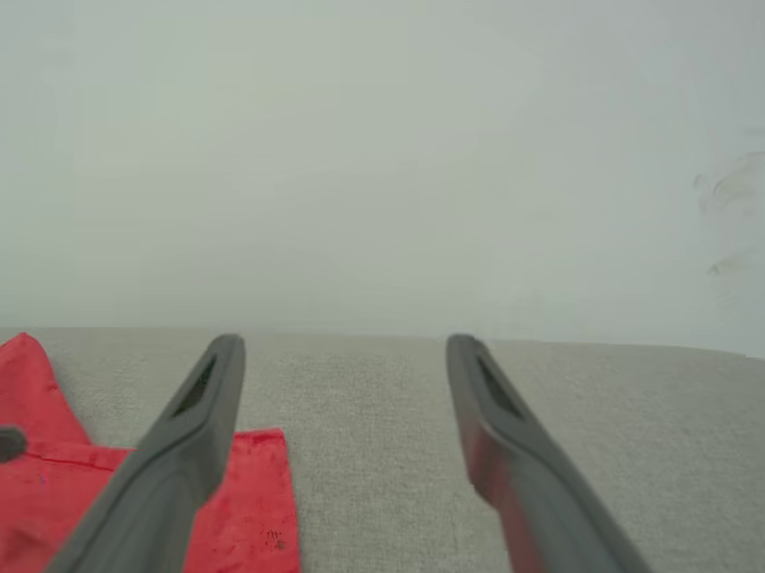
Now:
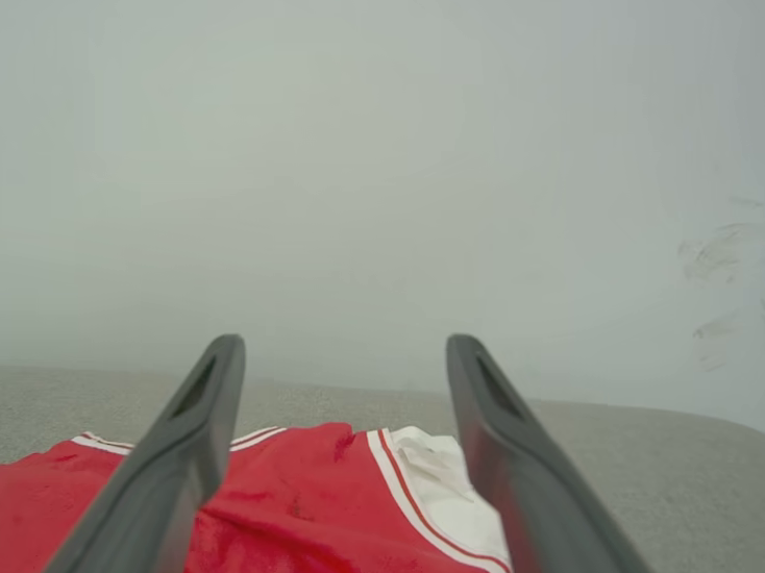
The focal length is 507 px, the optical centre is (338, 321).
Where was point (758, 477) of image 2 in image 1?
out of view
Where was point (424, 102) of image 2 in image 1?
[423, 32]
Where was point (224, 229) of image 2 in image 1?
[220, 179]
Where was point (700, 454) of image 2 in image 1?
[718, 387]
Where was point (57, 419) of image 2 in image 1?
[59, 374]
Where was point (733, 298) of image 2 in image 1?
[750, 230]
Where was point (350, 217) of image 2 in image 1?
[350, 160]
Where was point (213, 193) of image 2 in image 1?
[206, 141]
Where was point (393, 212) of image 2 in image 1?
[394, 152]
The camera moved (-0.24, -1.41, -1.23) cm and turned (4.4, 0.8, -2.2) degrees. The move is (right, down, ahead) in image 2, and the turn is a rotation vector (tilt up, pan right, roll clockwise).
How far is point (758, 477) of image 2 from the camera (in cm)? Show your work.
Match in image 1: out of view, so can't triangulate
Depth ≈ 36.1 cm
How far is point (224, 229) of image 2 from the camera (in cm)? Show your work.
Match in image 1: (220, 179)
Lens distortion: small
Corrected for the turn = (220, 179) rotated by (-4.4, -0.8, 2.2) degrees = (220, 215)
Shift in y = 215 - 229 = -14 px
Pixels from centre = 215 - 321 = -106 px
Depth = (focal length * move down - pixels from centre * move ahead) / shift = (507 * (-1.41) - (-106) * (-1.23)) / (-14) = (-714.87 - 130.38) / (-14) = -845.25 / (-14) = 60.4 cm
